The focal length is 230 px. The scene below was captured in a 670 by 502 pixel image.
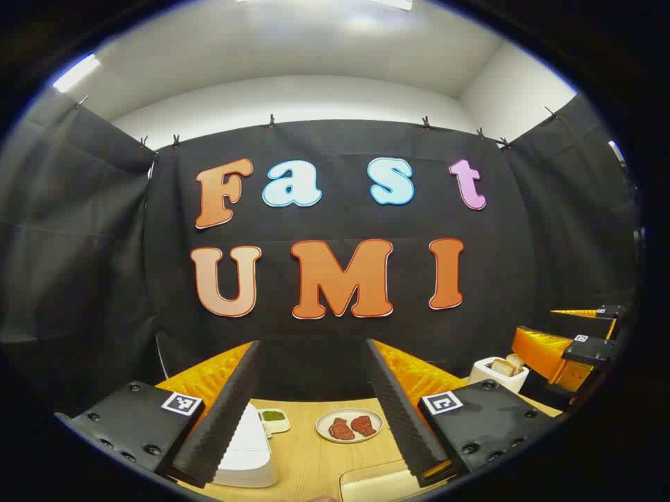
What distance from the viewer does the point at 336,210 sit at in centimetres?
78.9

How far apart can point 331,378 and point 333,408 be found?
0.142 meters

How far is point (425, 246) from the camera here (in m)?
0.769

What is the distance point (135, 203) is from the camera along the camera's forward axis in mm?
713

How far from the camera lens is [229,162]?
84.6 cm

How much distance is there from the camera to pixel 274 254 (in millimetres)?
782

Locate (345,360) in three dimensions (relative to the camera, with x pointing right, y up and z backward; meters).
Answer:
(0.049, -0.455, -0.728)

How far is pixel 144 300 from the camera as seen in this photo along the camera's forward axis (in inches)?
28.79

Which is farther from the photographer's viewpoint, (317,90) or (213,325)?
(317,90)

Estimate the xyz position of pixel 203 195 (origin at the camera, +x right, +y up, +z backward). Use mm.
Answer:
(-571, 285, -832)

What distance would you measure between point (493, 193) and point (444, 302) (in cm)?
54.0

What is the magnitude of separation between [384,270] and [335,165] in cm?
48.8

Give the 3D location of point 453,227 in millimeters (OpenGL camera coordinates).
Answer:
(448, 101, -756)

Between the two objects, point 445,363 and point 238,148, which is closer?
point 445,363

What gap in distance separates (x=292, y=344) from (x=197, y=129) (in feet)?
4.398

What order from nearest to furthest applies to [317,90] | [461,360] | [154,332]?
[461,360], [154,332], [317,90]

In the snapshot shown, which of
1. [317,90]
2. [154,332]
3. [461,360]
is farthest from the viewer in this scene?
[317,90]

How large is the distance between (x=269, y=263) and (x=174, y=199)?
2.031 feet

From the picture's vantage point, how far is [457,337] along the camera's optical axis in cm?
67.9

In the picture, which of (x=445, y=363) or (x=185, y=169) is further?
(x=185, y=169)

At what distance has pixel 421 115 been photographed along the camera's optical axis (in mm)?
914

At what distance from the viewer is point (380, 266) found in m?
0.755

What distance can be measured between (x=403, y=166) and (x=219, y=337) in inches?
42.75
